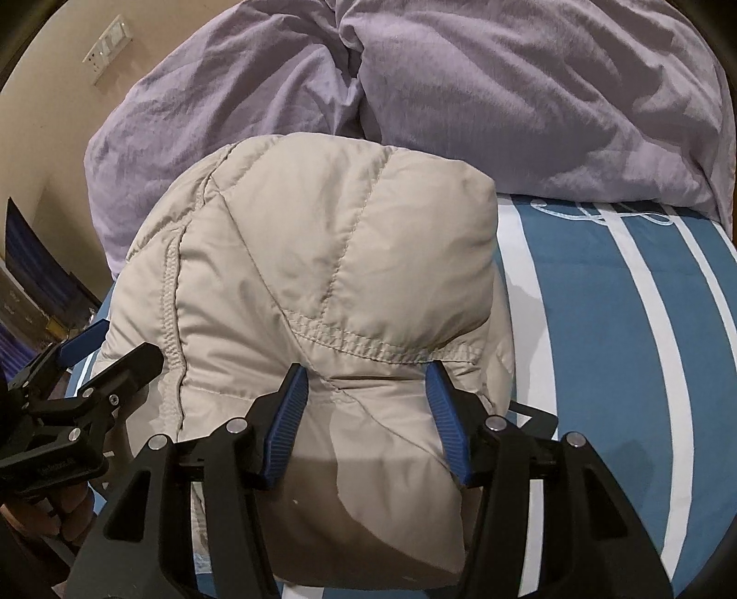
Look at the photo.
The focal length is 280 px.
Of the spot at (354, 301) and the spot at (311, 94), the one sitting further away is the spot at (311, 94).
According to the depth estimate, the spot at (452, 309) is 4.5 inches from the camera.
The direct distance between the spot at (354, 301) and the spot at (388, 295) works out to 0.5 inches.
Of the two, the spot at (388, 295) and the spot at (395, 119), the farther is the spot at (395, 119).
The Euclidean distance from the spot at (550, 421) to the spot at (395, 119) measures 11.5 inches.
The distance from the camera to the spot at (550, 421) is 5.5 inches.
